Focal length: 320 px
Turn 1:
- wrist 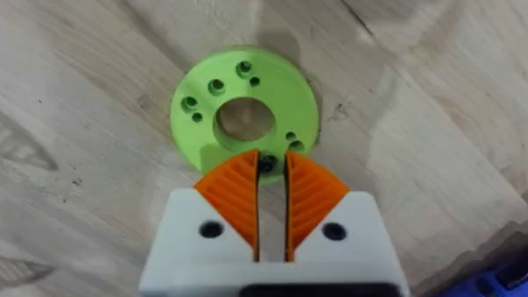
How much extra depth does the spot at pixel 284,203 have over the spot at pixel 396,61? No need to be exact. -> 5 cm.
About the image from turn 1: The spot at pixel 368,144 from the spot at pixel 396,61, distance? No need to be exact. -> 6 cm.
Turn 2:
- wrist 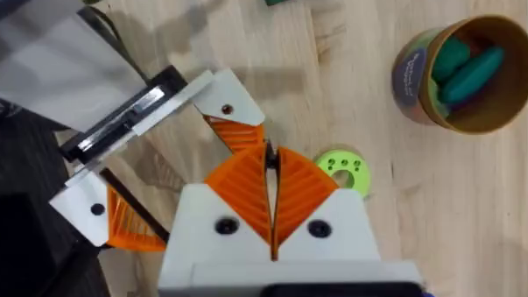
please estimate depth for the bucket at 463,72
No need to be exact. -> 39 cm.
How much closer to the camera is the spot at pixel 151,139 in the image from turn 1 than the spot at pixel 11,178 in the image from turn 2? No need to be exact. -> 97 cm.
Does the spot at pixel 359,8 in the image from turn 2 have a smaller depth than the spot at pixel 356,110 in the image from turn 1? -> No.
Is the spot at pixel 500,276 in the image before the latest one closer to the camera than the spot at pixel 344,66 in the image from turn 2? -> Yes.
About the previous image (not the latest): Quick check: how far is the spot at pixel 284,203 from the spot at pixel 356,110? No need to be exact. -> 9 cm.
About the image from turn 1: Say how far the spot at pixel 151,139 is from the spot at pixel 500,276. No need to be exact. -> 28 cm.
